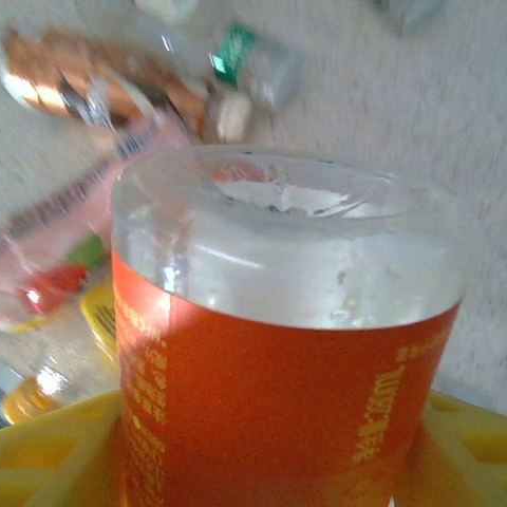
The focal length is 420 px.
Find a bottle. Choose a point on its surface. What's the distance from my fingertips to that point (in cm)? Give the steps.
Where the fingertips would meet: pixel (262, 411), depth ≈ 9.3 cm
Bottle: pixel (23, 269), depth ≈ 23.4 cm
Ahead = object depth − fingertip depth = 23.4 − 9.3 = 14.1 cm
Right of the fingertips ≈ -13.4 cm
Down from the fingertips ≈ -2.8 cm
Distance = √(ahead² + right² + down²) = √(14.1² + (-13.4)² + (-2.8)²) = 19.7 cm
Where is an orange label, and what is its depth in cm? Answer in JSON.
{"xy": [231, 396], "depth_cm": 5.0}
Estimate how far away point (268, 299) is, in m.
0.047
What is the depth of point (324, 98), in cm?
30.3
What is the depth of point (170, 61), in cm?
27.8
